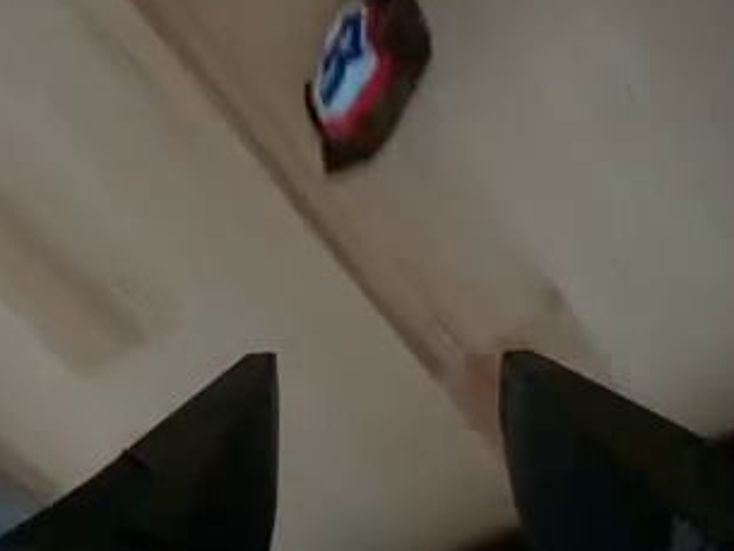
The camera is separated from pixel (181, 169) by 20.6 cm.
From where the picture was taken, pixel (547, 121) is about 20.0 cm away.
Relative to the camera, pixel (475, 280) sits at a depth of 22.3 cm.
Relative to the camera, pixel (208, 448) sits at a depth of 7.4 cm.
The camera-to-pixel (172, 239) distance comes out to 21.6 cm.
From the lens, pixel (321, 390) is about 24.2 cm away.
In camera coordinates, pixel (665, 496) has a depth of 6.8 cm.
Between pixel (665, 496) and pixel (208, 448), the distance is 4.1 cm.
